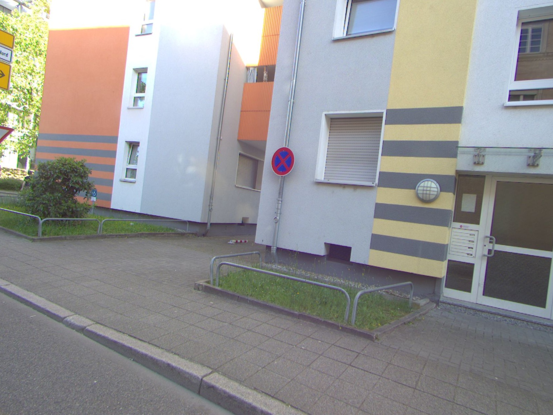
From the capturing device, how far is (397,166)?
6.10 meters

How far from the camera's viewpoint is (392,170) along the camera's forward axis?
20.2 ft

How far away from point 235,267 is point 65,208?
5.25m

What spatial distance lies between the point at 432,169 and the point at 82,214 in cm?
917

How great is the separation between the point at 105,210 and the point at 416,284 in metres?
12.8

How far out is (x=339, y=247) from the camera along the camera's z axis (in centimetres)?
693

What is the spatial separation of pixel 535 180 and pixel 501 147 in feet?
2.57

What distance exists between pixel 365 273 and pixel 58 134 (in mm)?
15437

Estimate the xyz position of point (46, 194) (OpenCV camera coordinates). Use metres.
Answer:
(-6.13, -0.34, 9.28)

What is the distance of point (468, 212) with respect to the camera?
19.2ft

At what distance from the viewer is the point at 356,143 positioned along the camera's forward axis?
686cm

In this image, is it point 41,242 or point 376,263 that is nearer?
point 376,263

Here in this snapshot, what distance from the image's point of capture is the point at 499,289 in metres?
5.52

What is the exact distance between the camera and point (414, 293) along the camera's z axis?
550 centimetres

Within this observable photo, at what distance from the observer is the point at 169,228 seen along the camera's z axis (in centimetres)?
1173

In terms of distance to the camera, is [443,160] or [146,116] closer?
[443,160]

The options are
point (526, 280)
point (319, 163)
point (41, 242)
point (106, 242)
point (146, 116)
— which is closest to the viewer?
point (526, 280)

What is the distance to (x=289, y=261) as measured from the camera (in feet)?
24.0

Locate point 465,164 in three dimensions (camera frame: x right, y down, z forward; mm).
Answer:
(3130, -691, 5587)

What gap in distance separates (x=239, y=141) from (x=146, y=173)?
12.2 ft

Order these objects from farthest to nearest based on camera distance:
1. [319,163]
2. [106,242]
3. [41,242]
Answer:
[106,242] → [41,242] → [319,163]

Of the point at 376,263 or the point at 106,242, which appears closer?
the point at 376,263

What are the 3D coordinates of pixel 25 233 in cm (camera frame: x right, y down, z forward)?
(-615, 61, 850)
